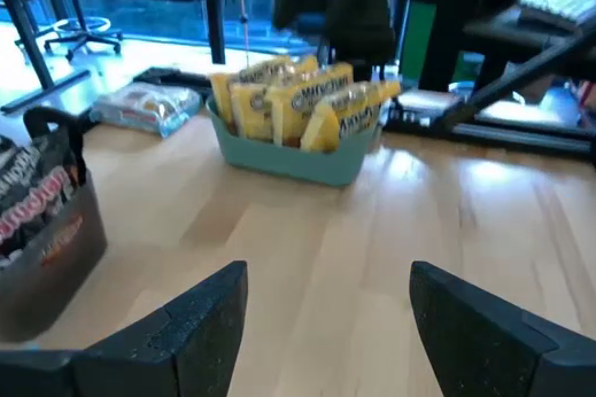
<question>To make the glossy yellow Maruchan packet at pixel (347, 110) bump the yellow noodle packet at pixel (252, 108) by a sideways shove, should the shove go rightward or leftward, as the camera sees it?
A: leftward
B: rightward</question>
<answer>A: leftward</answer>
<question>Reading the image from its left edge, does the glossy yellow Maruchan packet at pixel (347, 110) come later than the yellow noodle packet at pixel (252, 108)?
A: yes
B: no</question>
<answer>A: yes</answer>
